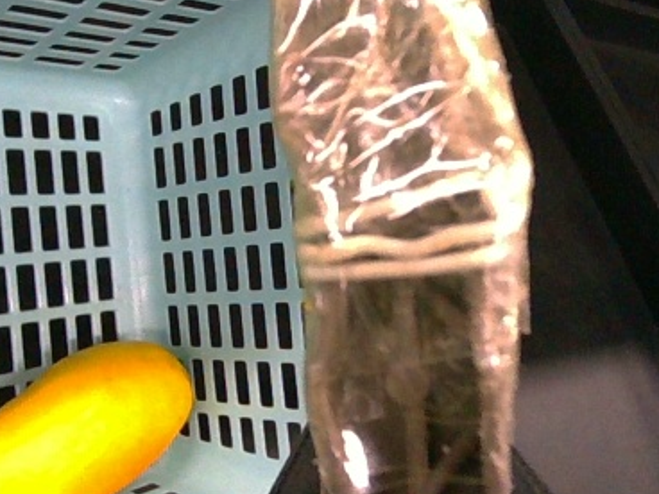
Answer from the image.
How much distance separates the camera from the surface at (122,317)? A rough figure will do. Answer: 337 mm
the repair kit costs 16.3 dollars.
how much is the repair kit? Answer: 16.3 dollars
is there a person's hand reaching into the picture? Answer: no, there's no hand in view.
Looking at this photo, would you say the surface at (54,178) is nearer to the camera than the mango at (63,444)? Reply YES or NO. Answer: NO
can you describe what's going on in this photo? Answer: a pale blue plastic basket with rows of slots fills the left side, with a smooth yellow-orange object that looks like a mango at the bottom. a long piece wrapped in shiny clear plastic and held with bands runs down the middle. the right side is mostly dark.
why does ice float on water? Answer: ice is less dense than liquid water because water expands when it freezes.
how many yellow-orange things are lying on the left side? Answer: just one
Can you tell how far the surface at (135,289) is from the camera? A rough figure will do. Answer: 345 mm
